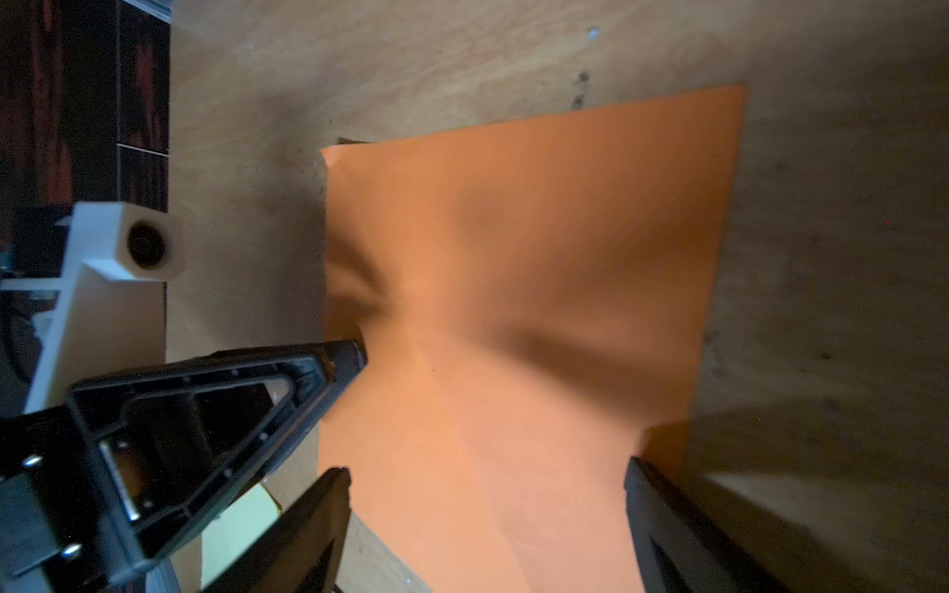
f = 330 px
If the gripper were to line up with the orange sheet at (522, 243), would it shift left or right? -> right
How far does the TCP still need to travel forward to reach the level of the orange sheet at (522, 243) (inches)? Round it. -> about 2 inches
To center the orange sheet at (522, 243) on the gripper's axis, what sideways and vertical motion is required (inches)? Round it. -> right by 1 inch, then up by 2 inches
